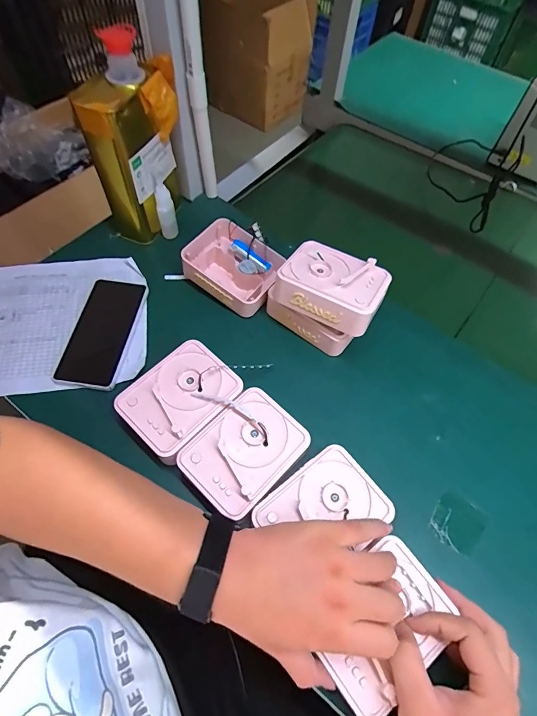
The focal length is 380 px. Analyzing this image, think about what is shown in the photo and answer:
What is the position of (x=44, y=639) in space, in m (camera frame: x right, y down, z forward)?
(-0.185, 0.233, 0.317)

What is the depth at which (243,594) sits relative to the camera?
0.286m

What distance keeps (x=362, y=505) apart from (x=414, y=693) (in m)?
0.146

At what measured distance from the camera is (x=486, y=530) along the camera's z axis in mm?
428

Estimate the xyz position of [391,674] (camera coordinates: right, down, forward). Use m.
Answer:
(0.101, 0.261, 0.316)

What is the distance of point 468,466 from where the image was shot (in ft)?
1.520

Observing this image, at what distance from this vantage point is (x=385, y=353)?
544 mm

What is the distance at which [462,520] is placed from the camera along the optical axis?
0.432 meters

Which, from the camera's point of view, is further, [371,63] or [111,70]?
[371,63]

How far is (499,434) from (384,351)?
0.586ft

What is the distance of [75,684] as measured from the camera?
32.2 centimetres

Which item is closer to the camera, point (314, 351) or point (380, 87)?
point (314, 351)

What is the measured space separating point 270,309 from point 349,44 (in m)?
0.630

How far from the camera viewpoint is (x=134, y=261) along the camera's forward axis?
577 mm

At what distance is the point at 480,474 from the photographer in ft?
1.505

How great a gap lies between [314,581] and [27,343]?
1.473ft

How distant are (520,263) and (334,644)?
669 millimetres

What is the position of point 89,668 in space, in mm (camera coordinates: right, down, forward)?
(-157, 272, 336)

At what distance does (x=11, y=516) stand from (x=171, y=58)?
529 mm

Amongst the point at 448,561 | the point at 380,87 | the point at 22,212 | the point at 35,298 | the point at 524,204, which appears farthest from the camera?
the point at 22,212

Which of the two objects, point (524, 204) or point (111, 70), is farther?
point (524, 204)

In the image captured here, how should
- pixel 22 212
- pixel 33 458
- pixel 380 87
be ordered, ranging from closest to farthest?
pixel 33 458
pixel 380 87
pixel 22 212

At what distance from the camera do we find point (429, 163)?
2.529 feet
